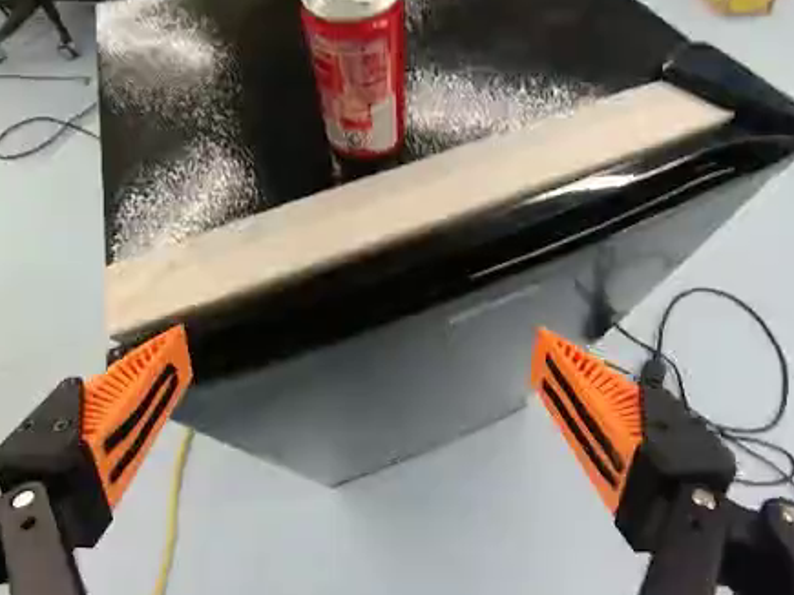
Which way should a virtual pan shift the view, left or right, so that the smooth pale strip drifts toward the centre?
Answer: left
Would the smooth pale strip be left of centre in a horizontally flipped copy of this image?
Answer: no
